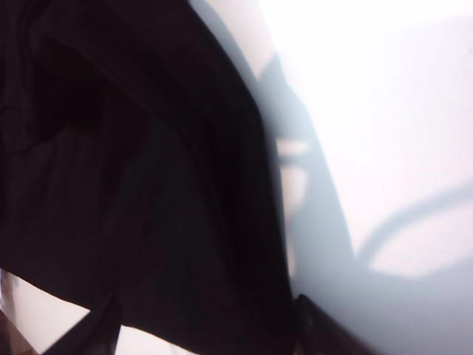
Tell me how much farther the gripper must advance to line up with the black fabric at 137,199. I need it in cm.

Approximately 6.2 centimetres.

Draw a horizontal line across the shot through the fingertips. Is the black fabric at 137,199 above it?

Yep.

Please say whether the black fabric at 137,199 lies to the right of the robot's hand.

nope

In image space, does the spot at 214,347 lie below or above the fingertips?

Below.

